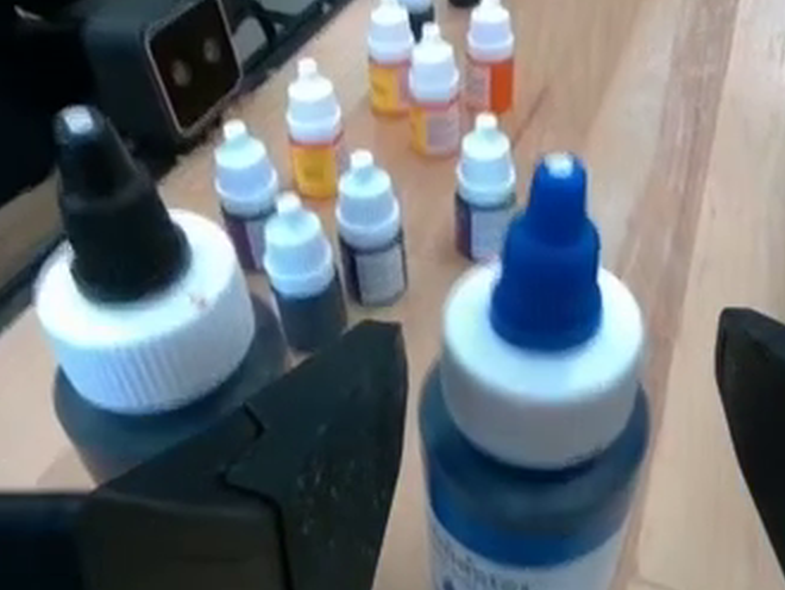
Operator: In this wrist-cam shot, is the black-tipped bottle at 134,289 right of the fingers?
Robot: no
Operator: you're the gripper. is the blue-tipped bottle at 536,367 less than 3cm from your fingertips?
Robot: yes
